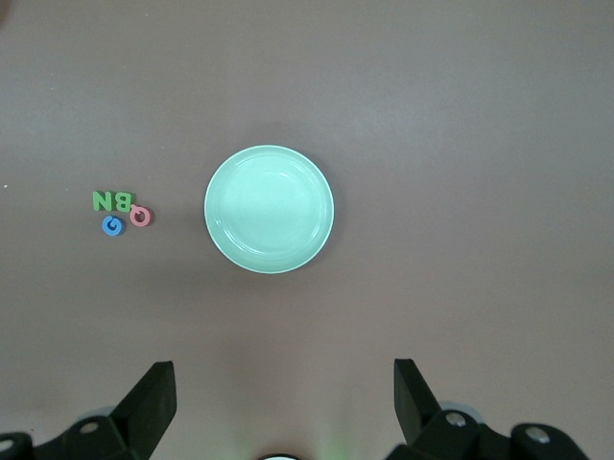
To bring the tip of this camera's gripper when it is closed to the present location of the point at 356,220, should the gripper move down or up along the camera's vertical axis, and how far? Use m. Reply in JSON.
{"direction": "up", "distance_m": 0.077}

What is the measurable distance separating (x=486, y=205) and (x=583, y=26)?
28.6 cm

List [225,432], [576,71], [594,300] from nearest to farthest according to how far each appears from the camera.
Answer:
[576,71] → [594,300] → [225,432]

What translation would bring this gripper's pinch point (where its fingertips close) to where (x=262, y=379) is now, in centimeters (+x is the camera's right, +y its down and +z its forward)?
(-7.2, 20.1, 48.6)

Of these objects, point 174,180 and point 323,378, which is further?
point 323,378

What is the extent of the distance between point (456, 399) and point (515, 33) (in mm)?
598

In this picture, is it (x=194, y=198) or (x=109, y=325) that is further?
(x=109, y=325)

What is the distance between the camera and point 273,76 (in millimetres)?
556

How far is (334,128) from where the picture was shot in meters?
0.569

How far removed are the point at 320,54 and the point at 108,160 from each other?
369mm

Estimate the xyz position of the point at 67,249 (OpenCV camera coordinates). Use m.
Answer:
(-0.403, 0.030, 0.613)

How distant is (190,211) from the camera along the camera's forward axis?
0.596 m

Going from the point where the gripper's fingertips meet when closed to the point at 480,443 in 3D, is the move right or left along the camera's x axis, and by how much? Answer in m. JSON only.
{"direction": "right", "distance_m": 0.056}

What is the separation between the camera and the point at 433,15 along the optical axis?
1.758 ft

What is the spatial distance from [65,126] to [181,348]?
406 millimetres

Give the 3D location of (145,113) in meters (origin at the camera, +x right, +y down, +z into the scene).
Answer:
(-0.254, -0.183, 0.570)

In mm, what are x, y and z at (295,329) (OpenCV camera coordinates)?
(-24, 166, 631)

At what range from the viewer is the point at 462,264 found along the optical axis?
1.980 feet

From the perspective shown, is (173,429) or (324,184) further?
(173,429)

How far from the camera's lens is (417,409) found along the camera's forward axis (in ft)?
0.374

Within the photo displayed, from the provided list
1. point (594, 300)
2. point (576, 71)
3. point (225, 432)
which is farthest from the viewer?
point (225, 432)

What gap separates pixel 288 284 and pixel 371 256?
0.474 ft

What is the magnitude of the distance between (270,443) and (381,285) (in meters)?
0.360

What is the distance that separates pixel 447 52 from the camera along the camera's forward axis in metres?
0.544

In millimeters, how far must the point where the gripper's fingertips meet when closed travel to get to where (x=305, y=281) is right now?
451

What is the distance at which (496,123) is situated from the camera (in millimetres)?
561

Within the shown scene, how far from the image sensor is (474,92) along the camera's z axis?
554 mm
